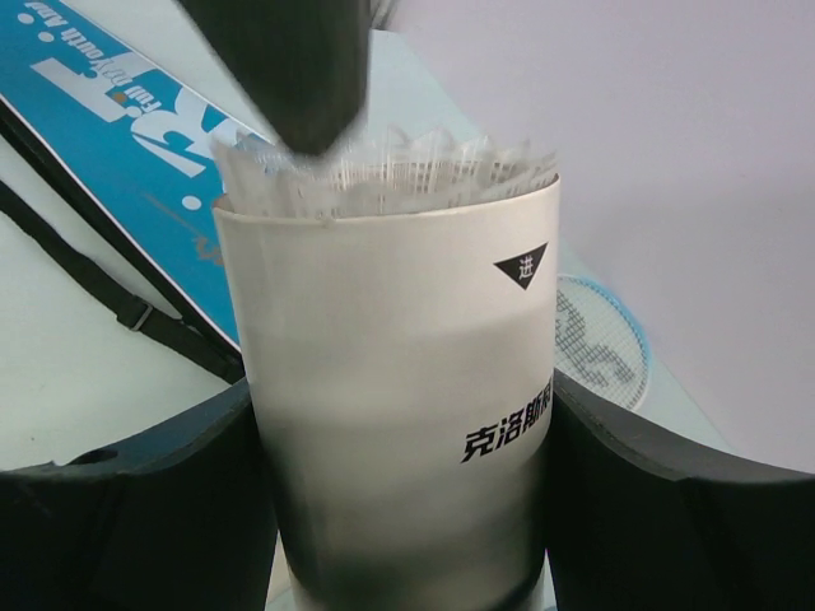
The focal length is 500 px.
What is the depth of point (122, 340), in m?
0.361
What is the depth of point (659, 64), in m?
0.588
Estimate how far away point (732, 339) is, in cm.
60.5
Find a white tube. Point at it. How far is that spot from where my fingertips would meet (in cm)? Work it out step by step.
Where the fingertips would meet: pixel (409, 365), depth ≈ 14.9 cm
White tube: pixel (395, 357), depth ≈ 7.5 cm
Forward = object depth − fingertip depth = 7.5 − 14.9 = -7.4 cm
Right of the fingertips ≈ -0.1 cm
Down from the fingertips ≈ -1.0 cm
Distance = √(forward² + right² + down²) = √((-7.4)² + (-0.1)² + (-1.0)²) = 7.5 cm
